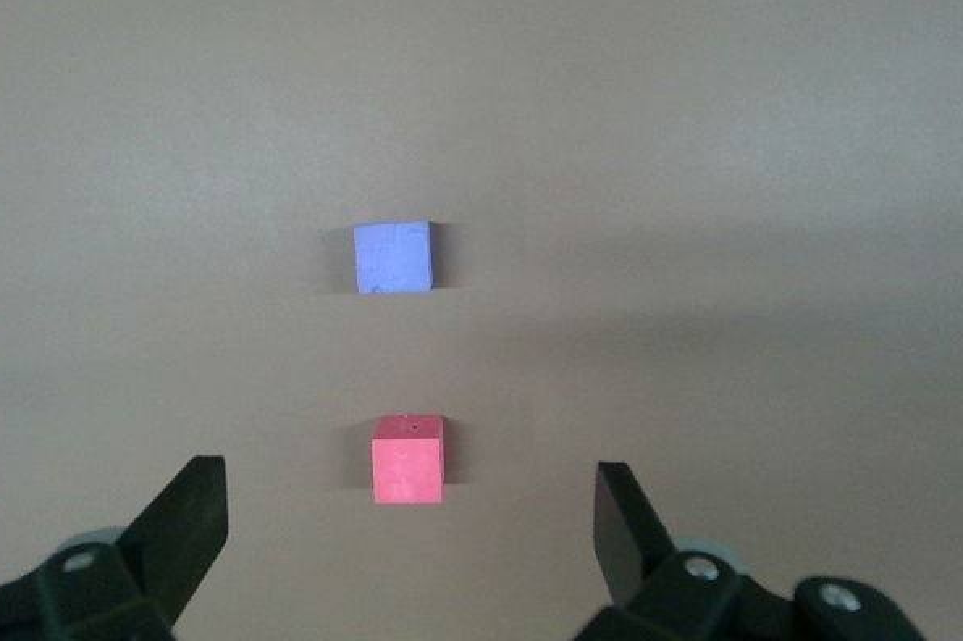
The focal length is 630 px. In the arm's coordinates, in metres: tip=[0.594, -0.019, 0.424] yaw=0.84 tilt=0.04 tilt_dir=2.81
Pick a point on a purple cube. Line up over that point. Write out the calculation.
Purple cube: pixel (391, 257)
Spot straight below the gripper: (449, 305)
Gap right in the picture ≈ -0.046 m
Gap up in the picture ≈ 0.048 m
Picture right, in the arm's axes = (cos(yaw), sin(yaw)) = (cos(0.84), sin(0.84)) = (0.667, 0.745)
Picture up, in the arm's axes = (-sin(yaw), cos(yaw)) = (-0.745, 0.667)
Move = gap right × picture right + gap up × picture up = -0.046 × (0.667, 0.745) + 0.048 × (-0.745, 0.667) = (-0.066, -0.002) m
New position = tip + move = (0.594, -0.019) + (-0.066, -0.002) = (0.528, -0.021) m
Length of the move = √((-0.066)² + (-0.002)²) = 0.066 m
Lined up before moving (within 0.02 m)? 0.066 ≥ 0.02, so no
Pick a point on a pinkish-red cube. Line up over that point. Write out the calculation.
Pinkish-red cube: pixel (407, 459)
Spot straight below the gripper: (449, 305)
Gap right in the picture ≈ -0.037 m
Gap up in the picture ≈ -0.129 m
Picture right, in the arm's axes = (cos(yaw), sin(yaw)) = (cos(0.84), sin(0.84)) = (0.667, 0.745)
Picture up, in the arm's axes = (-sin(yaw), cos(yaw)) = (-0.745, 0.667)
Move = gap right × picture right + gap up × picture up = -0.037 × (0.667, 0.745) + (-0.129) × (-0.745, 0.667) = (0.071, -0.114) m
New position = tip + move = (0.594, -0.019) + (0.071, -0.114) = (0.665, -0.133) m
Length of the move = √(0.071² + (-0.114)²) = 0.134 m
Lined up before moving (within 0.02 m)? 0.134 ≥ 0.02, so no
